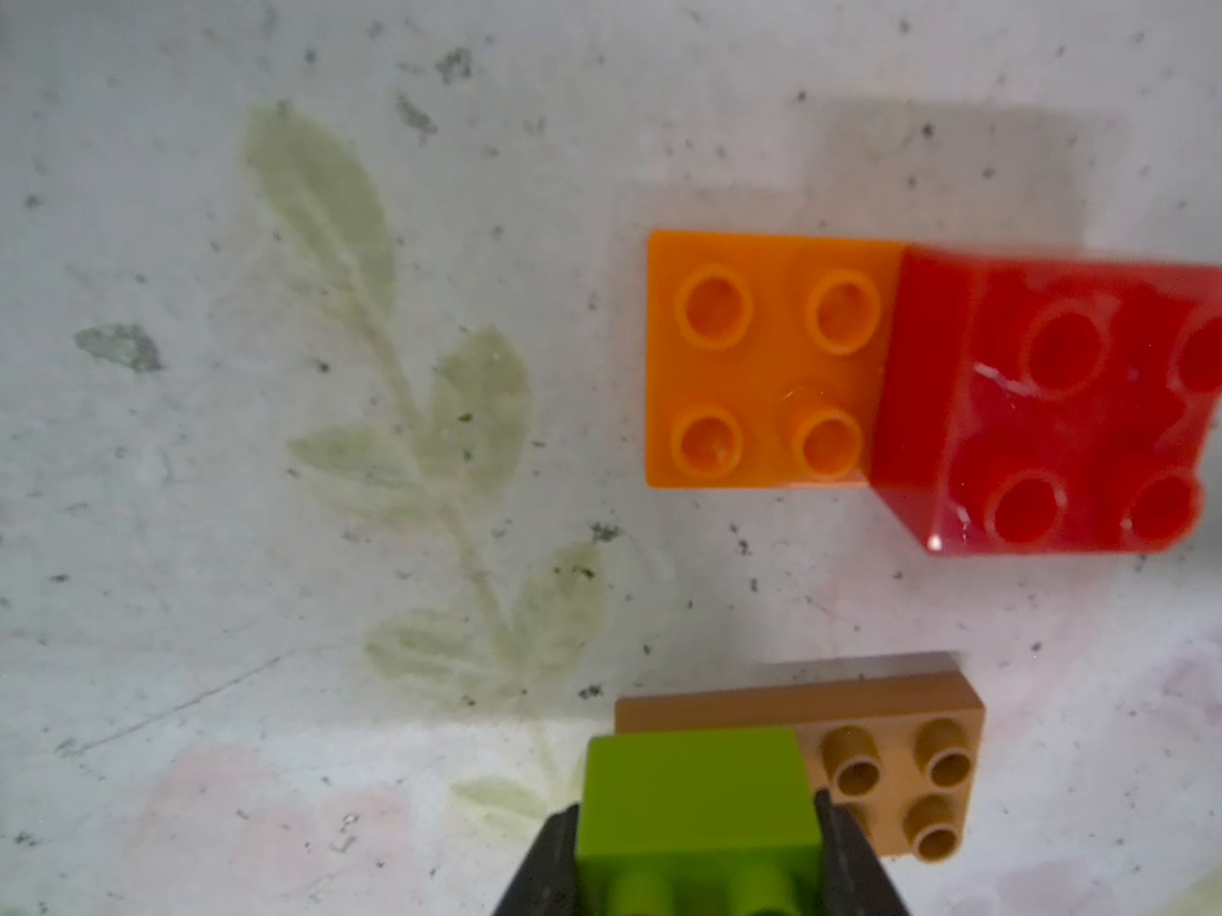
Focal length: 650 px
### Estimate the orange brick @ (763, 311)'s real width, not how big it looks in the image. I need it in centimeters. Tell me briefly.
The true width of the orange brick @ (763, 311) is 3 centimeters.

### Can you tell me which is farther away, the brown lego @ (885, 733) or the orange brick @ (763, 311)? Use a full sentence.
Measured from the camera, the farther of the brown lego @ (885, 733) and the orange brick @ (763, 311) is the brown lego.

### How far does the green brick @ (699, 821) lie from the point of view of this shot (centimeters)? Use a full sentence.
The green brick @ (699, 821) has a depth from the camera of 8 centimeters.

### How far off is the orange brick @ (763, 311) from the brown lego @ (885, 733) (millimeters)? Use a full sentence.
As the crow flies, the brown lego @ (885, 733) to the orange brick @ (763, 311) is 71 millimeters.

